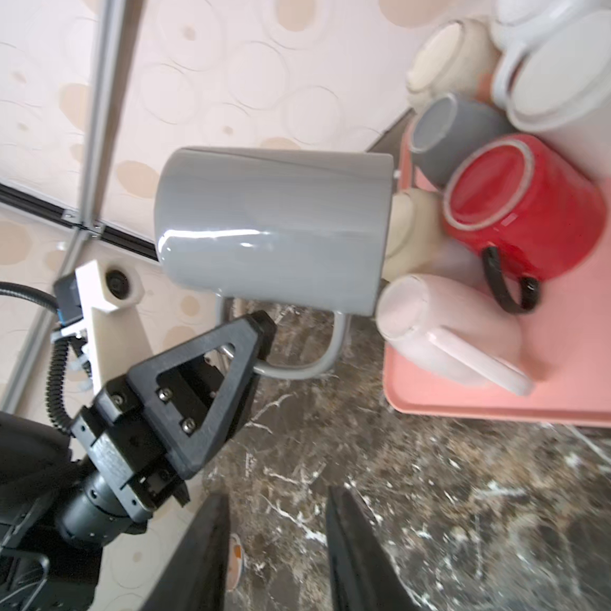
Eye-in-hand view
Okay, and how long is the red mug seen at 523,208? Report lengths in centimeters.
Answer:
11.4 cm
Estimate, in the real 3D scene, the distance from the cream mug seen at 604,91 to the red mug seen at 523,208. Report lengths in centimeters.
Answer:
7.8 cm
